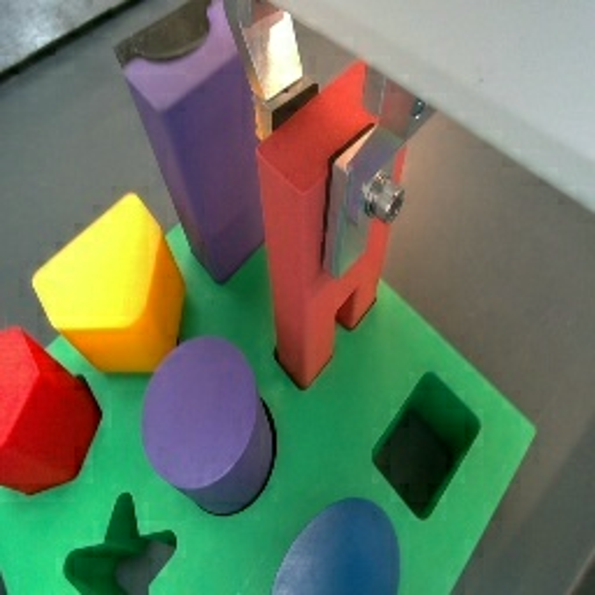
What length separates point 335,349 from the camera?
212 millimetres

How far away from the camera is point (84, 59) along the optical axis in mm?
451

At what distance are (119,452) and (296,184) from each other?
0.510 feet

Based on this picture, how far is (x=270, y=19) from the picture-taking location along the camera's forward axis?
0.11 m

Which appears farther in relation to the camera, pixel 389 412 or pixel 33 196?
pixel 33 196

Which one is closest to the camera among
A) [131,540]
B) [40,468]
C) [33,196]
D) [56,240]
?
[40,468]

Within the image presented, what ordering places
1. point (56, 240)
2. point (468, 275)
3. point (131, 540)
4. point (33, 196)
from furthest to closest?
point (33, 196), point (56, 240), point (468, 275), point (131, 540)

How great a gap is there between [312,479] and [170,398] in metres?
0.08

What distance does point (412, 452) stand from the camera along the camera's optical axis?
0.755 ft

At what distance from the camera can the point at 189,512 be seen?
0.18 meters

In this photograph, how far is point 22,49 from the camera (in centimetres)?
44.5

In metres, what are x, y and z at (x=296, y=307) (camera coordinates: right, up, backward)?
(0.003, -0.003, -0.159)

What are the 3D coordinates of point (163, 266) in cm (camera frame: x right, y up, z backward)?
(-6.7, 1.3, -19.3)

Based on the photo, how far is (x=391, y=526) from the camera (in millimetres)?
129

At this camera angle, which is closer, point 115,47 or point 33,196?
point 33,196

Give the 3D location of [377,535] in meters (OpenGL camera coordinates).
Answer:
(0.031, -0.063, -0.128)

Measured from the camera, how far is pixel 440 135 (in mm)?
344

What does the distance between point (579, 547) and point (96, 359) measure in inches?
11.03

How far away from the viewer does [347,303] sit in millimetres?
205

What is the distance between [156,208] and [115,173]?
65mm

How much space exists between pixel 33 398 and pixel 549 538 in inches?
10.94

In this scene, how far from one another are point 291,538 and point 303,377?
0.06 m

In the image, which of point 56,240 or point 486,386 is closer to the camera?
point 486,386
